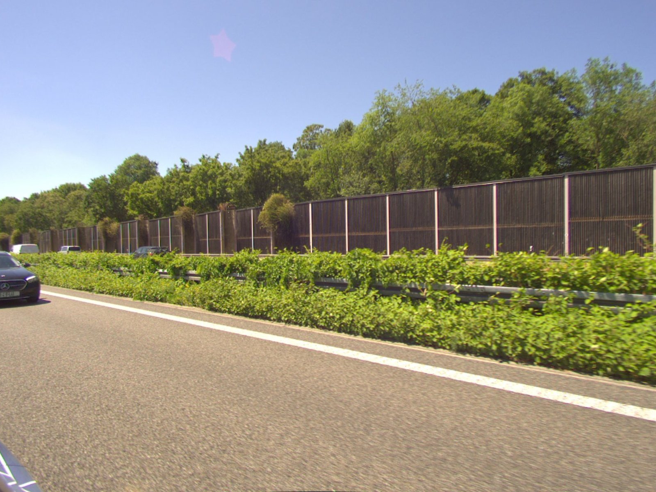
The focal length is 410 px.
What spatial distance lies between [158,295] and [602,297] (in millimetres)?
10529

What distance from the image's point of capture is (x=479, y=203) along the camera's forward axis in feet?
89.0

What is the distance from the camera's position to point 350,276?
8.60 meters

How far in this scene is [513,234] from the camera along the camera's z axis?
25757 mm

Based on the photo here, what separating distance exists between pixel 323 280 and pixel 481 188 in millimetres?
21003

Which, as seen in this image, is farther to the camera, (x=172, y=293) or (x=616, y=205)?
(x=616, y=205)

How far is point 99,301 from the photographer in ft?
39.8

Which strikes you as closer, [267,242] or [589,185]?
[589,185]

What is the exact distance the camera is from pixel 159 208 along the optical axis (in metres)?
63.3

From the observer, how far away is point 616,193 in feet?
73.6

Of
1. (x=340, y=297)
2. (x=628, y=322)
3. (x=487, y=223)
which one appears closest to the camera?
(x=628, y=322)

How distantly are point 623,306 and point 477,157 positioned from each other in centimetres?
2437

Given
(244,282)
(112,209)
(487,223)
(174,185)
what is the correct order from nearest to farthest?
(244,282) → (487,223) → (174,185) → (112,209)

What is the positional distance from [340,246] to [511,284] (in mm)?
27841

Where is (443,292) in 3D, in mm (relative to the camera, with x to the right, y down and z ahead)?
(2015, 783, 7194)

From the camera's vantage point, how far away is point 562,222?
24.1 metres

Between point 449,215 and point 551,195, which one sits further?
point 449,215

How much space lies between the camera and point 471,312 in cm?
680

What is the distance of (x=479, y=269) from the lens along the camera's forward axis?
725 centimetres

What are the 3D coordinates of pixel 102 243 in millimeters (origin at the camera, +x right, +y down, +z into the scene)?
(-36458, -419, 65312)

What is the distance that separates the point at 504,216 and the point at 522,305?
69.6ft

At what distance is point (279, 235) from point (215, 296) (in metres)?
28.7

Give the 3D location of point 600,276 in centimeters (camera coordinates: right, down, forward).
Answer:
(396, 44, 604)
